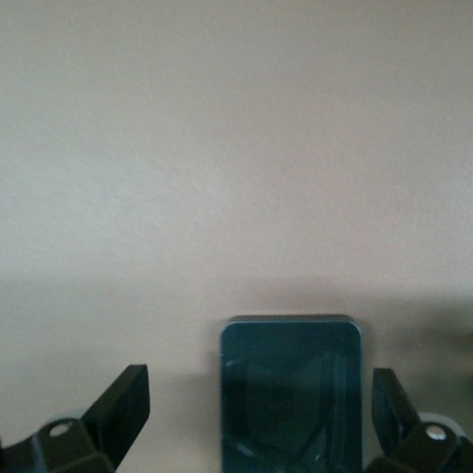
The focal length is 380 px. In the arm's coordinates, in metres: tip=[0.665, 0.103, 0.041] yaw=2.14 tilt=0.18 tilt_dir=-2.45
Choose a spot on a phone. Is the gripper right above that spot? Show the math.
Phone: pixel (290, 369)
Where the gripper would land: (269, 357)
Error right in the image ≈ 0.011 m
Error up in the image ≈ -0.006 m
Image right, in the arm's axes = (cos(yaw), sin(yaw)) = (cos(2.14), sin(2.14)) = (-0.539, 0.842)
Image up, in the arm's axes = (-sin(yaw), cos(yaw)) = (-0.842, -0.539)
Move = error right · image right + error up · image up = 0.011 · (-0.539, 0.842) + (-0.006) · (-0.842, -0.539) = (-0.001, 0.012) m
Goal = tip + move = (0.665, 0.103) + (-0.001, 0.012) = (0.664, 0.115) m
Length of the move = √((-0.001)² + 0.012²) = 0.012 m
Lined up (within 0.02 m)? 0.012 < 0.02, so yes
